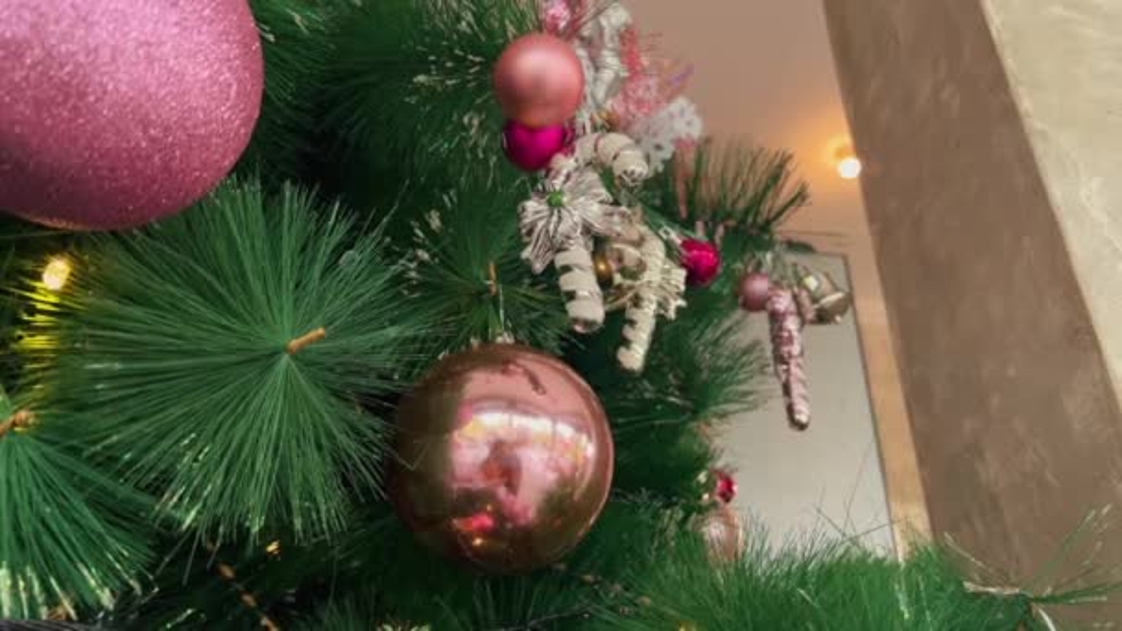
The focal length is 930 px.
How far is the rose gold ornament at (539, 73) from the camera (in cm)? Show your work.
Endpoints: (538, 31), (538, 127)
Actual size: about 3.7 cm
Apparent size = 127 - 31 = 96 px
Depth = focal length * actual size / apparent size = 930 * 3.7 / 96 = 35.8 cm
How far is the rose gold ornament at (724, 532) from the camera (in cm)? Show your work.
Endpoints: (721, 503), (721, 561)
Actual size: about 4.1 cm
Apparent size = 561 - 503 = 58 px
Depth = focal length * actual size / apparent size = 930 * 4.1 / 58 = 65.7 cm
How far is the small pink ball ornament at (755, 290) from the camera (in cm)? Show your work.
Endpoints: (755, 272), (755, 312)
Actual size: about 2.6 cm
Apparent size = 312 - 272 = 40 px
Depth = focal length * actual size / apparent size = 930 * 2.6 / 40 = 60.5 cm
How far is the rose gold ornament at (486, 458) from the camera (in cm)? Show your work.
Endpoints: (501, 343), (501, 572)
Actual size: about 8.4 cm
Apparent size = 572 - 343 = 229 px
Depth = focal length * actual size / apparent size = 930 * 8.4 / 229 = 34.1 cm
